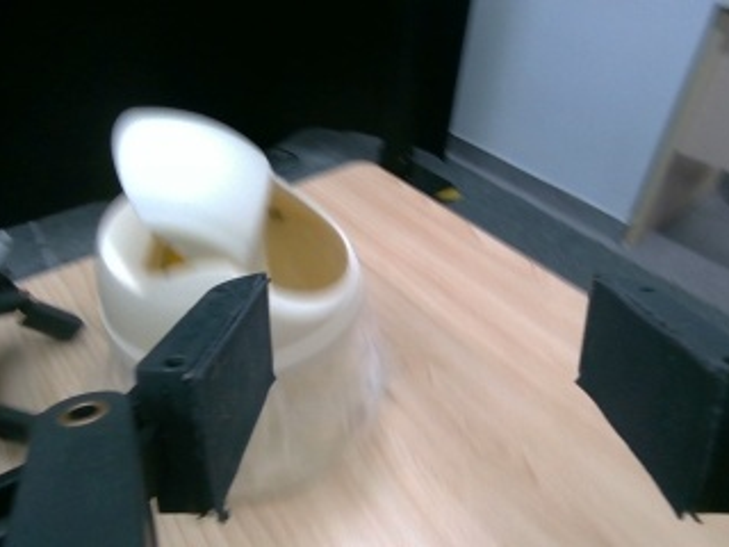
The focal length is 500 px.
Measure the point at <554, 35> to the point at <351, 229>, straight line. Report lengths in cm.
121
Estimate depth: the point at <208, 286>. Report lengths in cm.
20
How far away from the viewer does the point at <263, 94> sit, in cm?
159
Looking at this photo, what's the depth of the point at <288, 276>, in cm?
32
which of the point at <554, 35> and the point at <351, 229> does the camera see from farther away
point at <554, 35>
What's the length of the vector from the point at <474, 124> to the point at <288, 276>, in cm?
161
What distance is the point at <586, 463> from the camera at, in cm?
33
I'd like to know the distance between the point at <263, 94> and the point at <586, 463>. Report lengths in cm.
152
